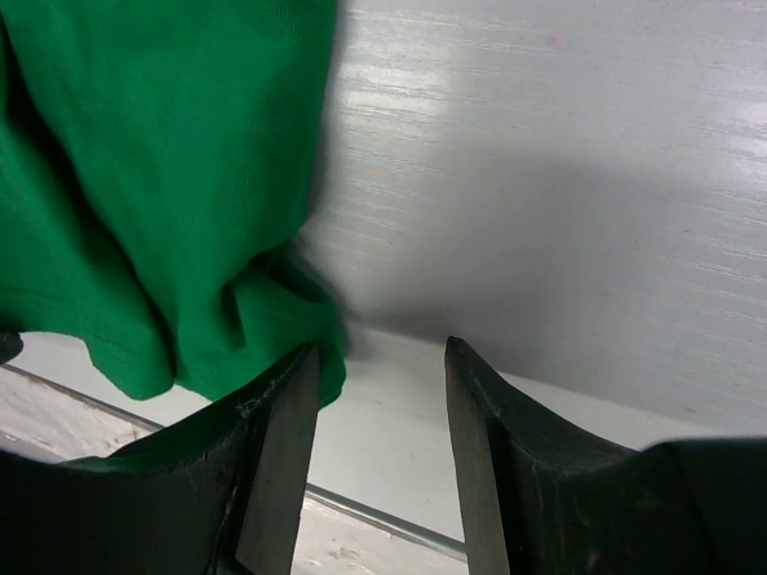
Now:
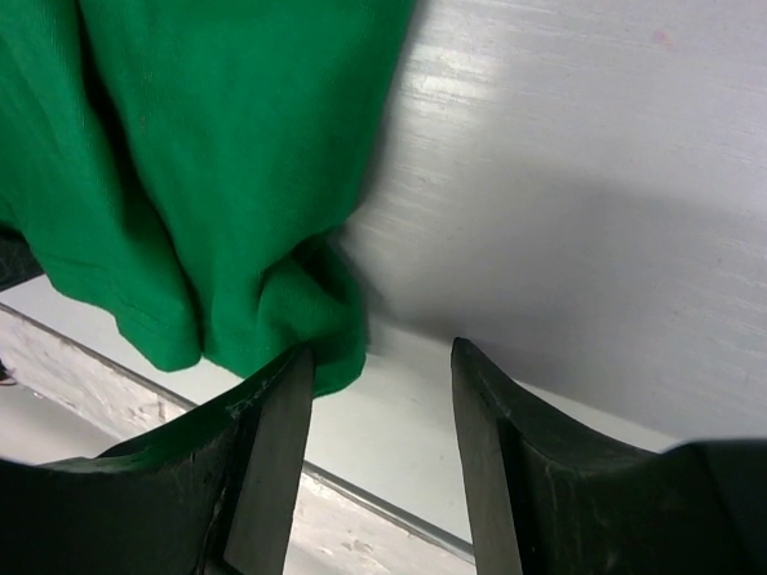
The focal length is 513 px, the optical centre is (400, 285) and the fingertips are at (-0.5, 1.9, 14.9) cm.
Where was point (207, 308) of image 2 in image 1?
[174, 332]
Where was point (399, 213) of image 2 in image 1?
[347, 225]
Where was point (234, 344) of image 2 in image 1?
[203, 366]
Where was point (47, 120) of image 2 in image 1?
out of view
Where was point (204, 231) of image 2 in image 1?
[160, 257]
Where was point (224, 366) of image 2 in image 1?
[195, 390]
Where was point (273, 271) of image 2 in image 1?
[233, 289]
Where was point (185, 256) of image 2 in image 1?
[147, 282]
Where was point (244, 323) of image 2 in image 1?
[211, 344]
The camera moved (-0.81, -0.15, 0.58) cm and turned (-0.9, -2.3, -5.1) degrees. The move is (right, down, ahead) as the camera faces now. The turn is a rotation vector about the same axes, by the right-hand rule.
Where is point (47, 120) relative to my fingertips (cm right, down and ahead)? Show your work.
Match in image 1: out of view, so can't triangulate
Depth by eye ≈ 15.5 cm
Right of the camera ≈ -10.9 cm
Down from the camera ≈ -5.1 cm
From the fingertips = (right, down, depth) - fingertips = (-10.9, -5.1, 15.5) - (-0.5, 1.9, 14.9) = (-10.4, -7.0, 0.6) cm
Would the fingertips close on that exact spot? no
